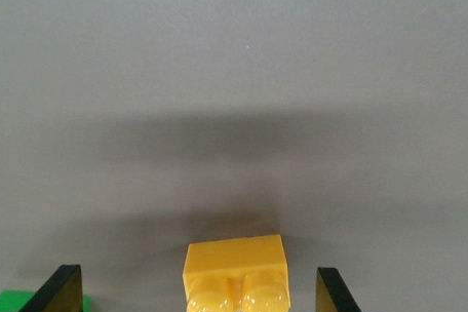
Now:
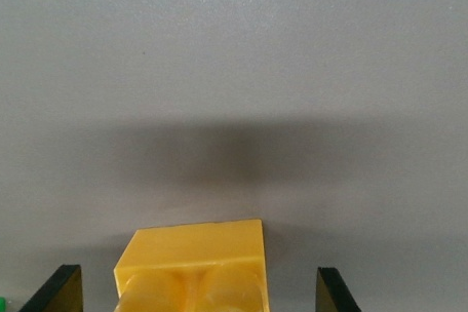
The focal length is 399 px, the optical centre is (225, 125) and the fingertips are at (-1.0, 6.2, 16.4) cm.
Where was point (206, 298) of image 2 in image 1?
[248, 292]
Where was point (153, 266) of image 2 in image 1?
[208, 271]
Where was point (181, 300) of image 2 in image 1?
[230, 294]
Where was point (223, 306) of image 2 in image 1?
[261, 298]
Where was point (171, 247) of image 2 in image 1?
[218, 257]
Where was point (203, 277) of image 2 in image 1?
[244, 278]
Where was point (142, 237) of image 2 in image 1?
[195, 250]
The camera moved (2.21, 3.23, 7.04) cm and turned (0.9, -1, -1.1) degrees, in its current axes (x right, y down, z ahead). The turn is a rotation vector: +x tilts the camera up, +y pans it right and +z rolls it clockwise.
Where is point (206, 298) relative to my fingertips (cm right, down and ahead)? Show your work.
In image 1: (248, 292)
Lens distortion: small
Corrected for the turn = (248, 292) rotated by (-0.9, 1, 1.1) degrees = (252, 300)
Shift in x = 252 - 206 = 46 px
Pixels from centre = 252 - 225 = 27 px
Depth = (focal length * move right - pixels from centre * move ahead) / shift = (399 * 2.21 - 27 * 7.04) / 46 = (881.79 - 190.08) / 46 = 691.71 / 46 = 15.0 cm
Right of the camera = (x - centre x) * depth / focal length = (206 - 225) * 15.0 / 399 = -0.7 cm
Down from the camera = (y - centre y) * depth / focal length = (298 - 125) * 15.0 / 399 = 6.5 cm
Offset = (right, down, depth) - fingertips = (-0.7, 6.5, 15.0) - (-1.0, 6.2, 16.4) = (0.3, 0.3, -1.4) cm
Would closing now pinch that exact spot? yes
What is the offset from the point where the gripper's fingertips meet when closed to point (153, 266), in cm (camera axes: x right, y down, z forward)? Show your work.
In image 1: (208, 271)
Lens distortion: small
Corrected for the turn = (208, 271) rotated by (-0.9, 1, 1.1) degrees = (212, 278)
Shift in x = 212 - 153 = 59 px
Pixels from centre = 212 - 225 = -13 px
Depth = (focal length * move right - pixels from centre * move ahead) / shift = (399 * 2.21 - (-13) * 7.04) / 59 = (881.79 - (-91.52)) / 59 = 973.31 / 59 = 16.5 cm
Right of the camera = (x - centre x) * depth / focal length = (153 - 225) * 16.5 / 399 = -3.0 cm
Down from the camera = (y - centre y) * depth / focal length = (266 - 125) * 16.5 / 399 = 5.8 cm
Offset = (right, down, depth) - fingertips = (-3.0, 5.8, 16.5) - (-1.0, 6.2, 16.4) = (-2.0, -0.4, 0.1) cm
Would closing now pinch that exact spot? yes
